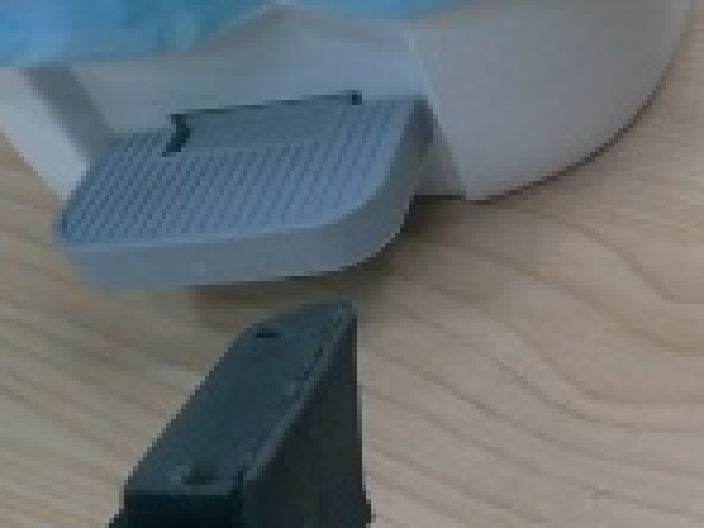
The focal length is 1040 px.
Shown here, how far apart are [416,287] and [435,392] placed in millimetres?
28

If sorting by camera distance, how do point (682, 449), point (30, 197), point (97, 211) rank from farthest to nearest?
point (30, 197), point (97, 211), point (682, 449)

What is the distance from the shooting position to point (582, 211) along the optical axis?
204mm

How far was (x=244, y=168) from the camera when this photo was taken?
0.199m

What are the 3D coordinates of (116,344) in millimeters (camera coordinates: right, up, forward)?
(-47, -17, 223)

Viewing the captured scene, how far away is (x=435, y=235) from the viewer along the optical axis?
0.700 ft

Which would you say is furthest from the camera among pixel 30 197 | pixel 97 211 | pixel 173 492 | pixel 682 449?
pixel 30 197

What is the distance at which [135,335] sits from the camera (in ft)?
0.732

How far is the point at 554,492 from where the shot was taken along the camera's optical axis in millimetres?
160

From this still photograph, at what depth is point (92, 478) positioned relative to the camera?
198 millimetres

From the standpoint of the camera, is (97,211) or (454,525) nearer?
(454,525)

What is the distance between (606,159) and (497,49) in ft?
0.134

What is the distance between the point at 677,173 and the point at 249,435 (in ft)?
0.479

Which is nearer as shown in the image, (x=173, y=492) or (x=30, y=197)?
(x=173, y=492)

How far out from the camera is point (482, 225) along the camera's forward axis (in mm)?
211

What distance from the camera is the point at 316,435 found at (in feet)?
0.294

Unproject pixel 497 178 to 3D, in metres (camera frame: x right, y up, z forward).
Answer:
(0.030, 0.017, 0.207)

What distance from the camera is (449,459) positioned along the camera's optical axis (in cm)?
17.3

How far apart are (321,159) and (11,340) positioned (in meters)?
0.086

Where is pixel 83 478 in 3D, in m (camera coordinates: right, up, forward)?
(-0.048, -0.039, 0.199)

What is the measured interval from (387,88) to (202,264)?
4.8 cm

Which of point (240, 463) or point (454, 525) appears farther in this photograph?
point (454, 525)

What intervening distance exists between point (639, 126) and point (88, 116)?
0.369 feet
